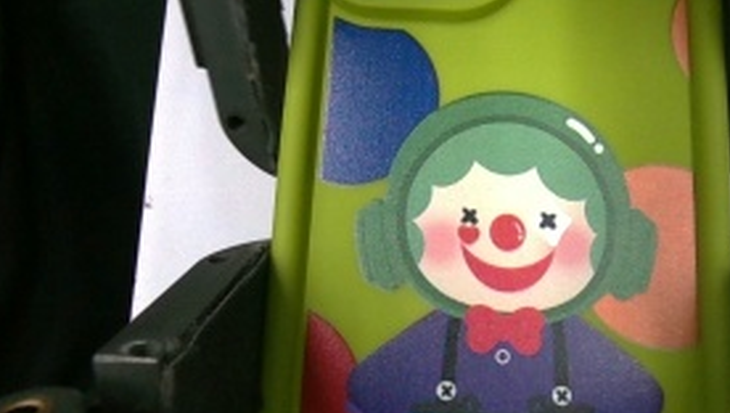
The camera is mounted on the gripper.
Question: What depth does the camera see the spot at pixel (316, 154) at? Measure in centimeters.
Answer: 8.6 cm.

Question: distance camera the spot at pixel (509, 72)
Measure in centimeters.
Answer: 8.3 cm.

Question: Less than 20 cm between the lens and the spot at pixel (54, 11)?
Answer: No.

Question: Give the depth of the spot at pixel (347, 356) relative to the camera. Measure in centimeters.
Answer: 7.9 cm.

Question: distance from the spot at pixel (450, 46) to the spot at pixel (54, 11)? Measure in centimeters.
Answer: 24.3 cm.

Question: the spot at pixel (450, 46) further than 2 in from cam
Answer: Yes.

